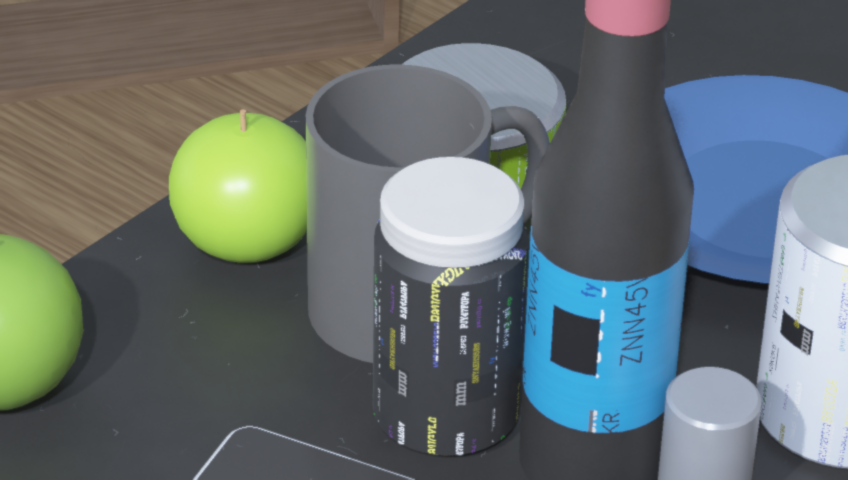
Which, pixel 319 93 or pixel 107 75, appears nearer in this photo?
pixel 319 93

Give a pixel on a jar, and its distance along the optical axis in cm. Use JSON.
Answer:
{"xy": [449, 306], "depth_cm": 101.2}

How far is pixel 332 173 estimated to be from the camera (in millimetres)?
1063

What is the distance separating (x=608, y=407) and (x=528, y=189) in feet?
0.509

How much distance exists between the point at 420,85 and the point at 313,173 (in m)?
0.067

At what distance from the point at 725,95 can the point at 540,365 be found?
0.914 ft

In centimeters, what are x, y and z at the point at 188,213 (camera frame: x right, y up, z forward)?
(-10.2, 1.1, 113.6)

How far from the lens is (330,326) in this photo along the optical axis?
1114 millimetres

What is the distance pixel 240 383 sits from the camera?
110.1 centimetres

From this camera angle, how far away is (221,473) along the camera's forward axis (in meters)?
1.045

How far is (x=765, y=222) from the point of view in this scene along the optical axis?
3.898ft

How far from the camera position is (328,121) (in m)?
1.104

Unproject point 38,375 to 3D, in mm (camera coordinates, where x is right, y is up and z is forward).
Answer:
(-155, -54, 1055)

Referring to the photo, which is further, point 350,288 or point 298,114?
point 298,114

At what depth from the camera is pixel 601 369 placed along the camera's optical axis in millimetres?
1001

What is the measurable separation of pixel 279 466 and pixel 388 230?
11.0 centimetres

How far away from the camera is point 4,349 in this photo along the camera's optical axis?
1042 millimetres

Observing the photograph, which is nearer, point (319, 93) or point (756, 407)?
point (756, 407)
